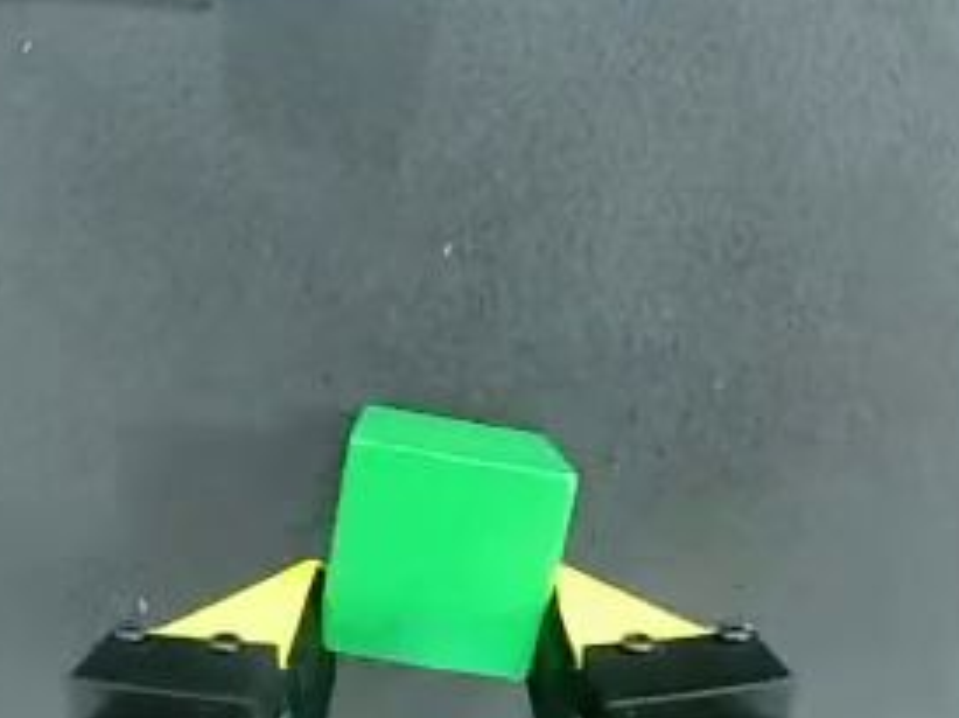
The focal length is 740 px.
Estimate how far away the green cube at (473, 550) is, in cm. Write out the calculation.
Actual size ≈ 3.0 cm
Endpoints: (334, 526), (558, 566)
Size in the image = sqrt((558 - 334)^2 + (566 - 526)^2) = 228 px
Distance from the camera = focal length * actual size / size in the image = 740 * 3.0 / 228 = 9.7 cm
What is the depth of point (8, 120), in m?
0.12
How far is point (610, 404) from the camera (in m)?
0.12
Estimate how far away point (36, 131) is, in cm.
11.9
